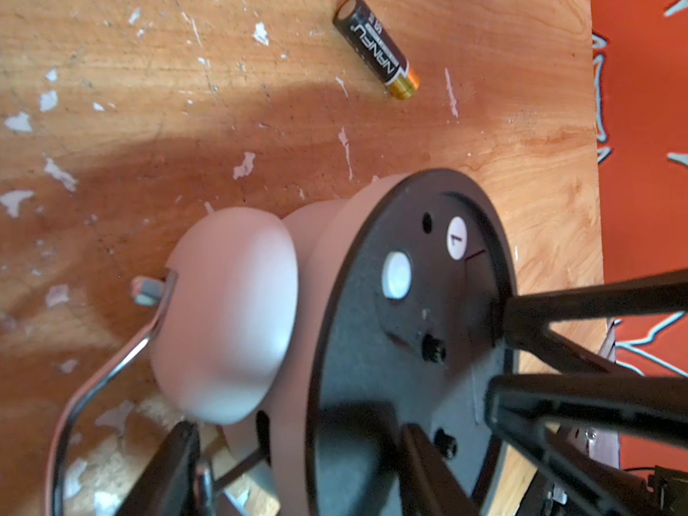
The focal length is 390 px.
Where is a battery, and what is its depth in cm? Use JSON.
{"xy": [357, 22], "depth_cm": 15.4}
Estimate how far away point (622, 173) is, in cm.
53.1
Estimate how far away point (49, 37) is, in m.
0.093
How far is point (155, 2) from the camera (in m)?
0.110
